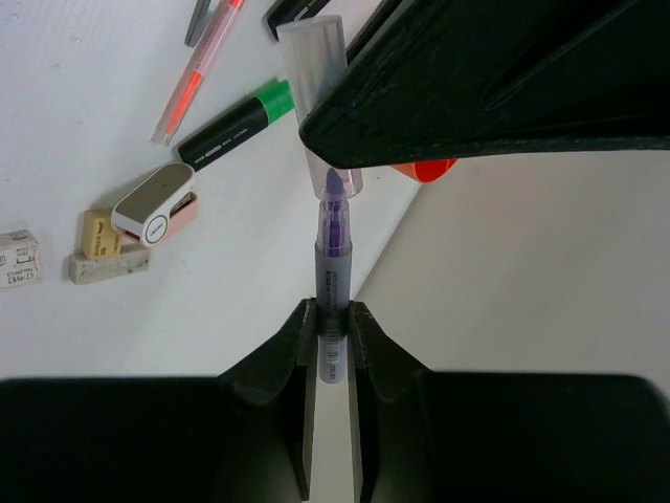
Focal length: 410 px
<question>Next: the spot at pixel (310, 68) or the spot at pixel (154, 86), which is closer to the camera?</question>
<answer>spot at pixel (310, 68)</answer>
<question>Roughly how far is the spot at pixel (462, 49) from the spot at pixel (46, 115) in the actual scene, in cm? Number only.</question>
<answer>23.7</answer>
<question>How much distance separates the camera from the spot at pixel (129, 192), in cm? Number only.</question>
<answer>28.6</answer>
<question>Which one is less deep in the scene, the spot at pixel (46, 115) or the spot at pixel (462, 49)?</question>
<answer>spot at pixel (462, 49)</answer>
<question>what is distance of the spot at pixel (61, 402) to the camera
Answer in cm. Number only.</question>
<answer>3.3</answer>
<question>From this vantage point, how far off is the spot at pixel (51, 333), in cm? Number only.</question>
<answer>29.8</answer>
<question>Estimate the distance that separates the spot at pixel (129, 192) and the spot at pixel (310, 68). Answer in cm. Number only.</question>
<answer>24.6</answer>
